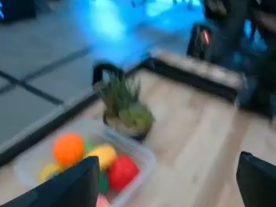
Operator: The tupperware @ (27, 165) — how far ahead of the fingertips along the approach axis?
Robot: Around 256 mm to go.
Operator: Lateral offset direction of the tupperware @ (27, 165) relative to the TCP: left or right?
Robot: Pretty sure it's left.
